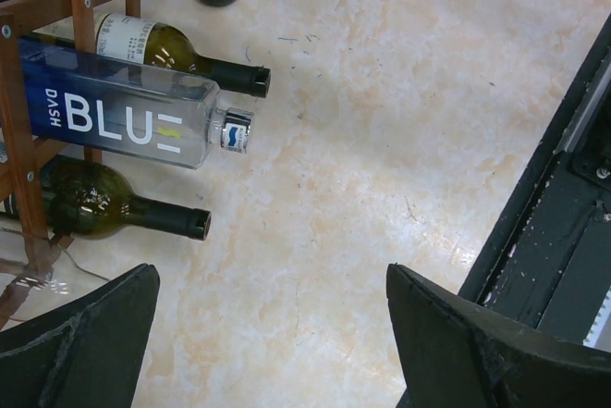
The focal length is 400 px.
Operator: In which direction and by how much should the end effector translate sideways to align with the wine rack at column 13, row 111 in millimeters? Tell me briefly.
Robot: 177 millimetres to the left, approximately.
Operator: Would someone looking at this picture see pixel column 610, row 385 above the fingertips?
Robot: No.
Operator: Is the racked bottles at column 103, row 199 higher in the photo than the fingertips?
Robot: Yes.
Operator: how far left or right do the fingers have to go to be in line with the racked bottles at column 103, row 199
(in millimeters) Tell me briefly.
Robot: 152 millimetres to the left, approximately.
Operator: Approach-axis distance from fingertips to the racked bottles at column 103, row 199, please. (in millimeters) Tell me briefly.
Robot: 168 millimetres from the fingertips.
